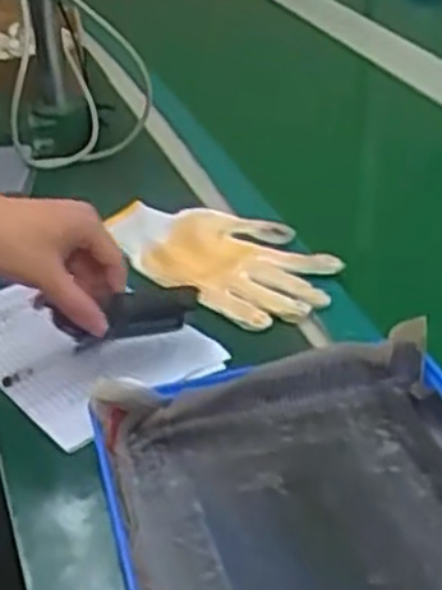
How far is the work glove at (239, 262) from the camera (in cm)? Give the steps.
Endpoints: (130, 203), (328, 306)
Real span ≈ 19.3 cm
Apparent span = √((328 − 130)² + (306 − 203)²) = 223 px
Focal length ≈ 900 px
Depth = focal length × real span / apparent span = 900 × 19.3 / 223 = 77.9 cm
